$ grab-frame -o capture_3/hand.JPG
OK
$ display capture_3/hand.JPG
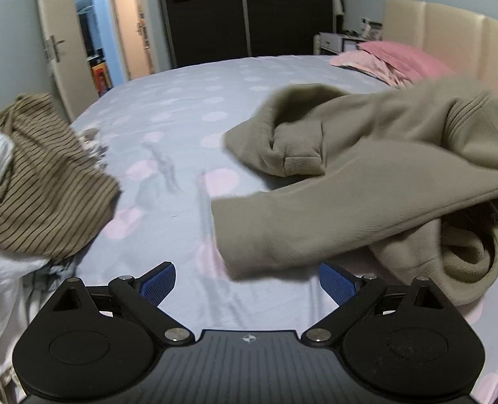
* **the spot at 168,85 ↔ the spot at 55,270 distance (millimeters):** 950
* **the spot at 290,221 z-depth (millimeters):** 238
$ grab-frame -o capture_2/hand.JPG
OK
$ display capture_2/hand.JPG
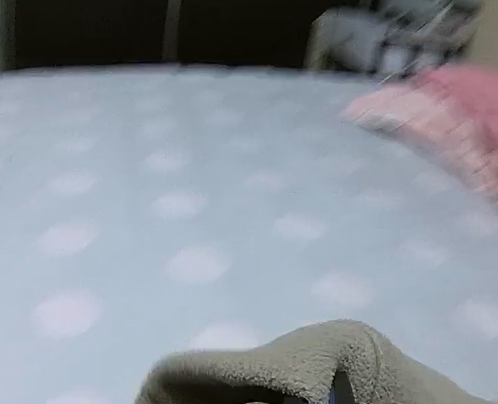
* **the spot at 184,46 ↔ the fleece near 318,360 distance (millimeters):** 2191
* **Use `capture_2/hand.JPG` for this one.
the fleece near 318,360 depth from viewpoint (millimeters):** 137
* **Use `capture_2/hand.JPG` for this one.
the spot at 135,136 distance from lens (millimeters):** 943
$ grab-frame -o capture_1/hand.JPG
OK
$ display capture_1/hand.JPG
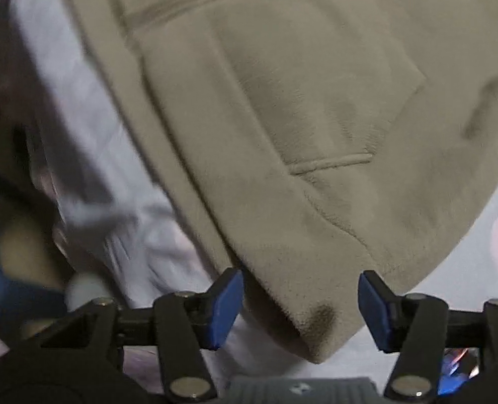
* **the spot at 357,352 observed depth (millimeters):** 229
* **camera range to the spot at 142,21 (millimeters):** 236
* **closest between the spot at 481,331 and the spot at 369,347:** spot at 481,331
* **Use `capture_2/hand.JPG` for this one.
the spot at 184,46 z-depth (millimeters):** 2177
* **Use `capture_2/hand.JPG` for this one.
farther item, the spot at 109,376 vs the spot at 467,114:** spot at 467,114
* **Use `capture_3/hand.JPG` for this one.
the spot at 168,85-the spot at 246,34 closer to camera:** spot at 168,85
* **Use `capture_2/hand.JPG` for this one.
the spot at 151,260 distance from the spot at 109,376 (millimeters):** 192
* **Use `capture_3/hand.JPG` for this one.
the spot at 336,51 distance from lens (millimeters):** 1471
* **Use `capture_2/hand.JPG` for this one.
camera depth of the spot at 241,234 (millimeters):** 695
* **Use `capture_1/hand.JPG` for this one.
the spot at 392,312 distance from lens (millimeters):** 91
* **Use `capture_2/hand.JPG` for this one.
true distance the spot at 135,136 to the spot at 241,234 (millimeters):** 363
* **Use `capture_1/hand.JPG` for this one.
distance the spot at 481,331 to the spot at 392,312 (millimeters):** 25
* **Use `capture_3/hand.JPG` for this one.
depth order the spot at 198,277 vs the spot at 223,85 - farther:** spot at 223,85
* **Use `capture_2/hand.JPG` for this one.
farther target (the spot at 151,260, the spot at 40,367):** spot at 151,260
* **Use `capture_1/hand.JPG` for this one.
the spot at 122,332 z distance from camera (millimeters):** 89
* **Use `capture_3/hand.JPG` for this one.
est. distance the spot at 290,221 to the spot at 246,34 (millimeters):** 2287
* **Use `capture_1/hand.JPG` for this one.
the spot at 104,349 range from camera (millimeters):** 72
